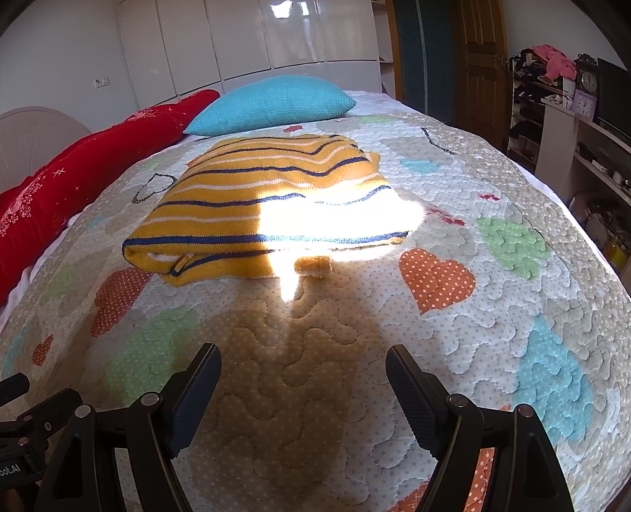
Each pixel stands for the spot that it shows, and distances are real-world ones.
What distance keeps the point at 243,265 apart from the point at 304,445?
0.421ft

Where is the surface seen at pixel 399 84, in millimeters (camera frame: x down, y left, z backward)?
(-1851, -902, -2206)

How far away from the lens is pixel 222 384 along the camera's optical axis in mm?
127

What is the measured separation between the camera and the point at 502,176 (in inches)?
11.26

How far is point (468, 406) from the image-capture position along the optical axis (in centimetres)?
6.2

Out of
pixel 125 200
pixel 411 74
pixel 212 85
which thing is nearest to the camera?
pixel 125 200

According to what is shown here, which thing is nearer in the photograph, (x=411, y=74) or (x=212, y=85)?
(x=212, y=85)

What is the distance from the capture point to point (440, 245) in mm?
195

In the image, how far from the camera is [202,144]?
21.74 inches

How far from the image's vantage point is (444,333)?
0.449ft

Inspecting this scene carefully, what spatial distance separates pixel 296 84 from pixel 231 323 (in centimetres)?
61.1

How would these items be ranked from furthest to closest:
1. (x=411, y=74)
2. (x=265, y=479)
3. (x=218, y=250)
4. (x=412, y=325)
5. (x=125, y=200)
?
(x=411, y=74)
(x=125, y=200)
(x=218, y=250)
(x=412, y=325)
(x=265, y=479)

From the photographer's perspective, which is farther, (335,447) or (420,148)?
(420,148)

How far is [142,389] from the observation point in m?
0.123

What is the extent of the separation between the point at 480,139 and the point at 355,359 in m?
0.458

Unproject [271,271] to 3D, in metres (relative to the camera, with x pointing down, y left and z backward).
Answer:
(0.011, 0.032, -0.185)

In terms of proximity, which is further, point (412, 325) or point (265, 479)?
point (412, 325)

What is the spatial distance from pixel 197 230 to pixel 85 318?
0.550 ft

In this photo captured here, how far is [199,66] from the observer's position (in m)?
1.555

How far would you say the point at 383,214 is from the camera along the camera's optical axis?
0.596 ft

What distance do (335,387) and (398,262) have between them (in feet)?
0.342

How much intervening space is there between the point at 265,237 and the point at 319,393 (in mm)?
105

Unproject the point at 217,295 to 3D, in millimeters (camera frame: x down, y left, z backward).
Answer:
(29, 73, -181)
